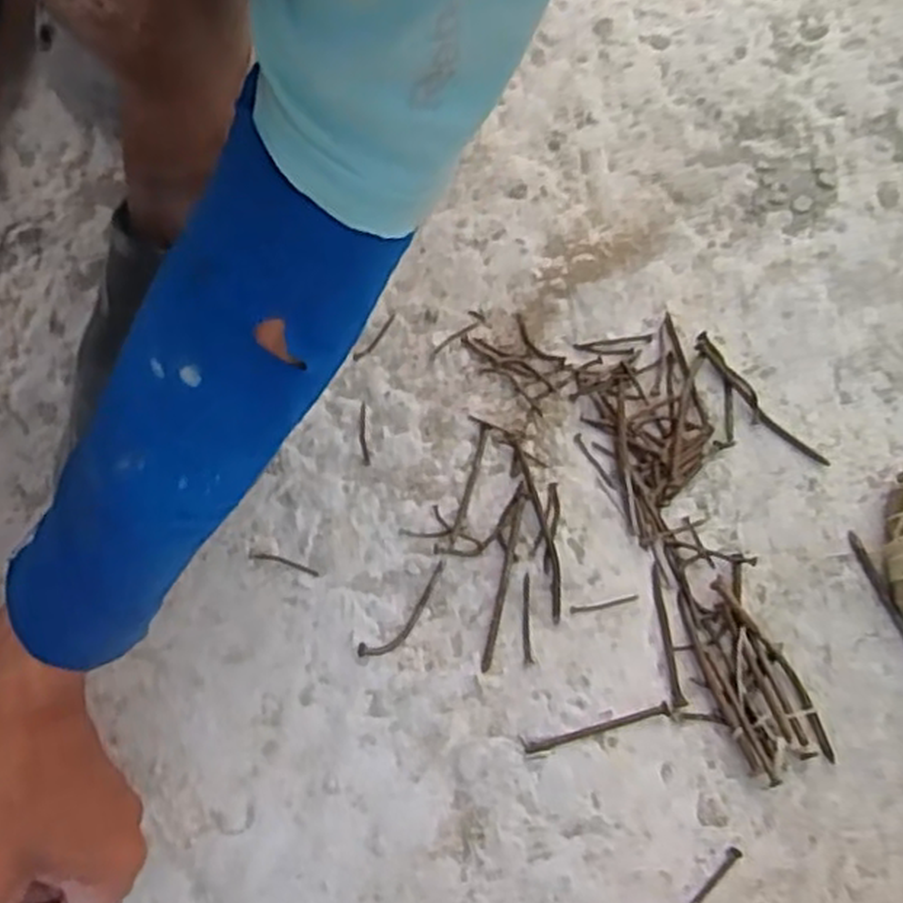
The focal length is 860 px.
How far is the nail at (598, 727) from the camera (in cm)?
43.3
